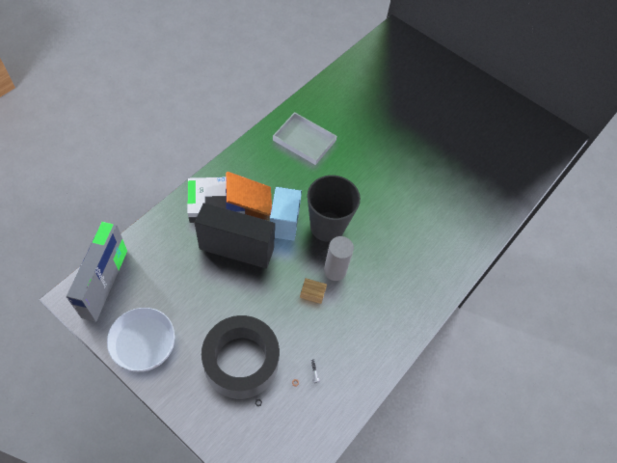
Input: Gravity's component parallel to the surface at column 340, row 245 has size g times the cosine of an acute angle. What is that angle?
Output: ~90°
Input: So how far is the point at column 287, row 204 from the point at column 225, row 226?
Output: ~5 inches
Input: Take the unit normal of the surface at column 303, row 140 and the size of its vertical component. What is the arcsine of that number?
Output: ~90°
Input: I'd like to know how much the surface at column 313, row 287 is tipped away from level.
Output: ~0°
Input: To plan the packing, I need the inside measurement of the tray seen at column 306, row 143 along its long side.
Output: ~4 inches
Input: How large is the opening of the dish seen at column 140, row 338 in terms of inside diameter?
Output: ~4 inches
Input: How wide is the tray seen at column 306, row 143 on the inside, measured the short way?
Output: ~3 inches
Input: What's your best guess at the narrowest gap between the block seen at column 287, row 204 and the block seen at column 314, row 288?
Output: ~3 inches
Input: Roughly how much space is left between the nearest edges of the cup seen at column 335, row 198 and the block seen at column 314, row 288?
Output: ~3 inches
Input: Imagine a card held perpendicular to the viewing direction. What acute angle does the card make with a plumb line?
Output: ~60°
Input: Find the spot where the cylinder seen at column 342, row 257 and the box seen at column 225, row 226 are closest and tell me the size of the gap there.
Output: ~4 inches
